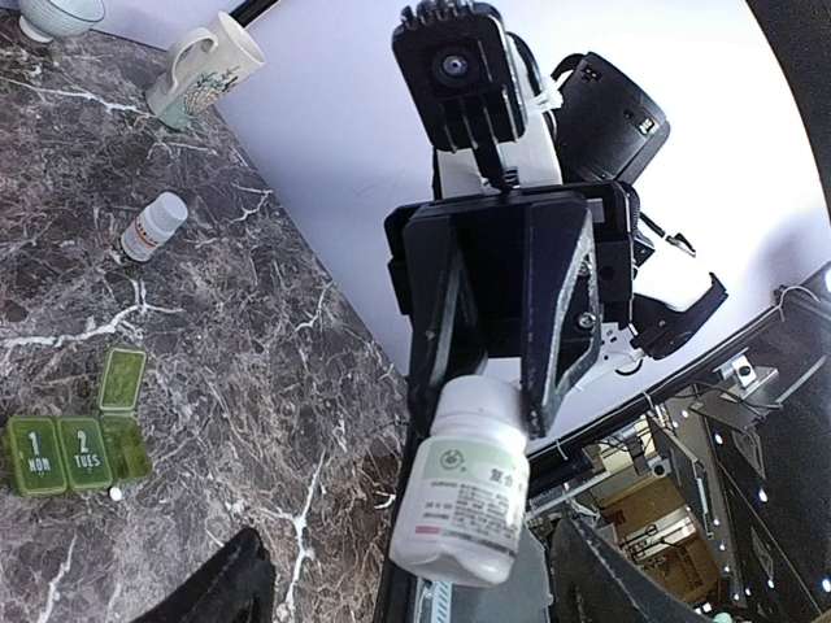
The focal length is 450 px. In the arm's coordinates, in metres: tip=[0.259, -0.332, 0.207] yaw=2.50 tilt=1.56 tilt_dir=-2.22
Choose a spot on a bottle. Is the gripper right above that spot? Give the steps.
Bottle: at (457, 531)
Going straight down, the gripper lands at: (415, 549)
Error right in the picture ≈ -0.002 m
Error up in the picture ≈ -0.002 m
Picture right, in the arm's axes = (cos(yaw), sin(yaw)) = (cos(2.50), sin(2.50)) = (-0.801, 0.598)
Picture up, in the arm's axes = (-sin(yaw), cos(yaw)) = (-0.598, -0.801)
Move = error right * picture right + error up * picture up = -0.002 * (-0.801, 0.598) + (-0.002) * (-0.598, -0.801) = (0.003, 0.000) m
Goal = tip + move = (0.259, -0.332) + (0.003, 0.000) = (0.262, -0.332) m
Distance to move = sqrt(0.003^2 + 0.000^2) = 0.003 m
Lined up (within 0.02 m)? 0.003 < 0.02, so yes
